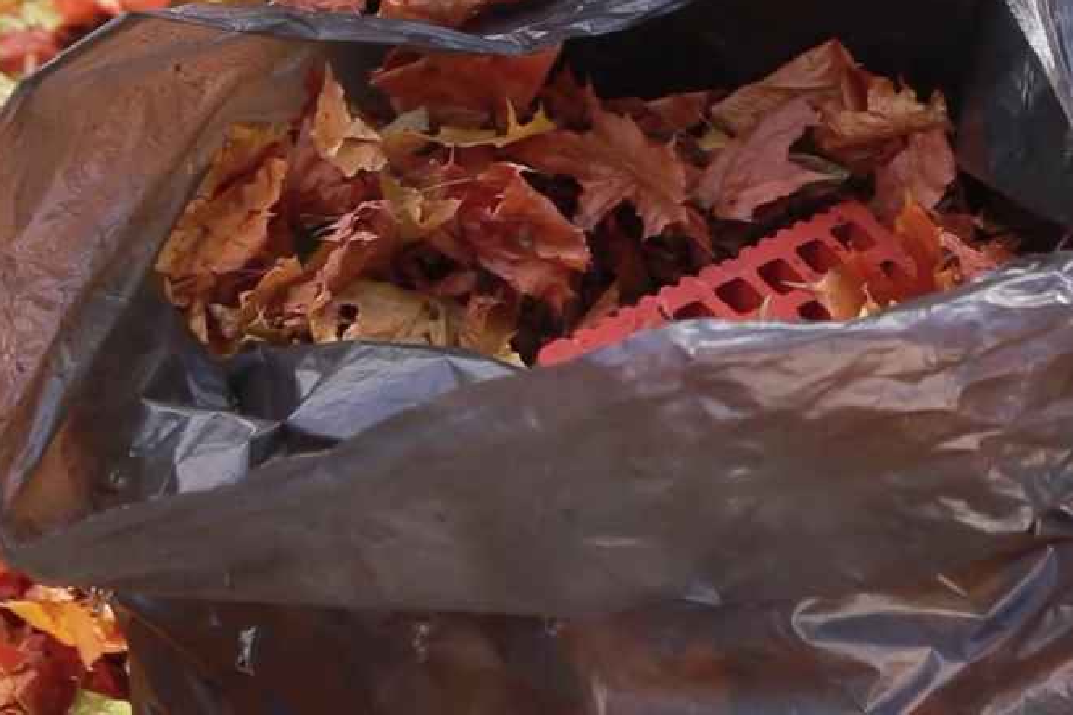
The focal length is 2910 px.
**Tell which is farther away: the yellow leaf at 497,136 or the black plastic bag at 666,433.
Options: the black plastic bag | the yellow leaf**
the yellow leaf

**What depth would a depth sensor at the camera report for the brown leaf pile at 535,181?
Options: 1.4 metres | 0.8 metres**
1.4 metres

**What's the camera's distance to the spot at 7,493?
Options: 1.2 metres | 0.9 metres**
1.2 metres

